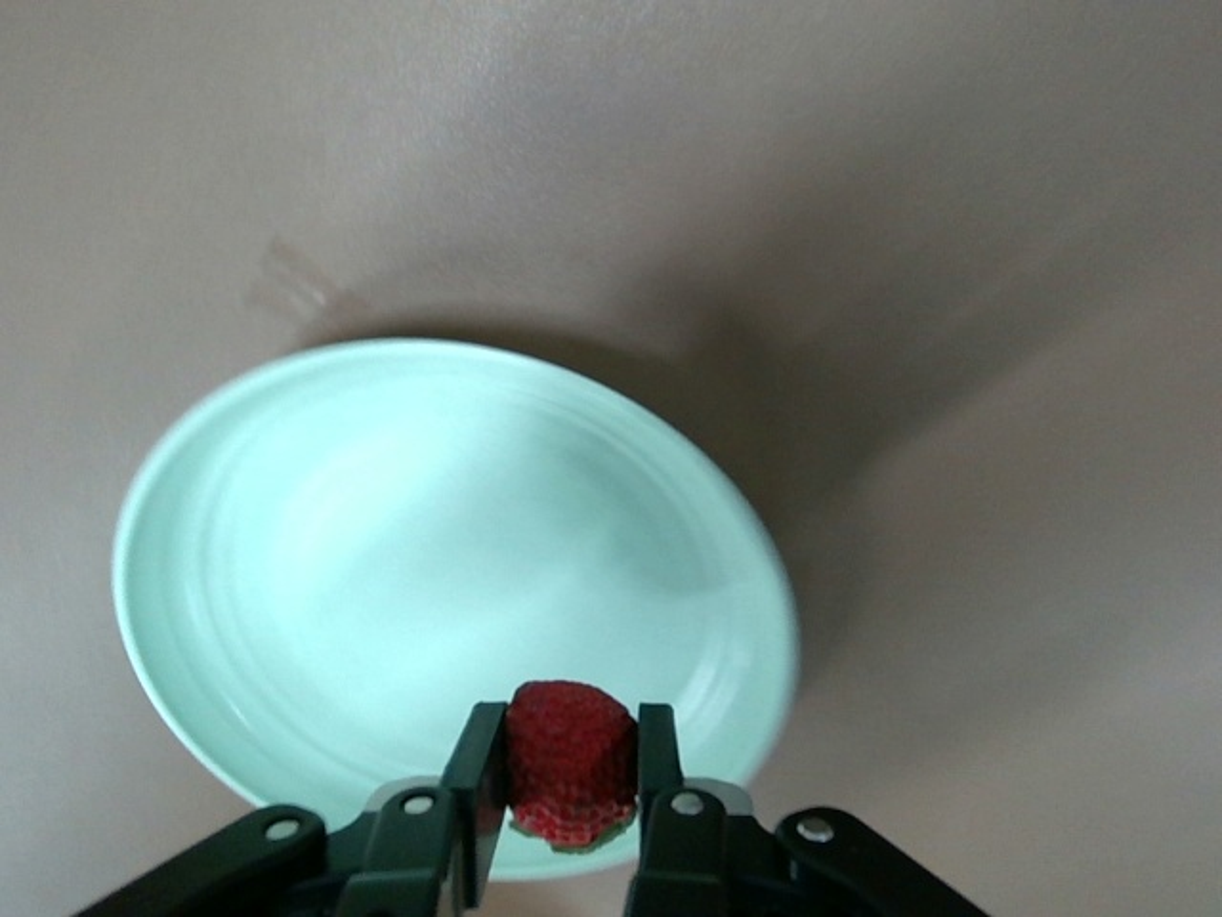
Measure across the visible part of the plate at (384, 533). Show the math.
Physical size ≈ 18.5 cm
Edge pixels: (116, 612), (767, 536)
Apparent size = √((767 − 116)² + (612 − 536)²) = 655 px
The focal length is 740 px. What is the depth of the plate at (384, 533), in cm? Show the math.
Depth = focal length × physical size / apparent size = 740 × 18.5 / 655 = 20.9 cm
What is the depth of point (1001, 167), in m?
0.173
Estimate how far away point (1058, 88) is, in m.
0.165
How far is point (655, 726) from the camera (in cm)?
14.8
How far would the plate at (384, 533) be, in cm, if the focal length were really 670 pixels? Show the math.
Depth = focal length × physical size / apparent size = 670 × 18.5 / 655 = 18.9 cm
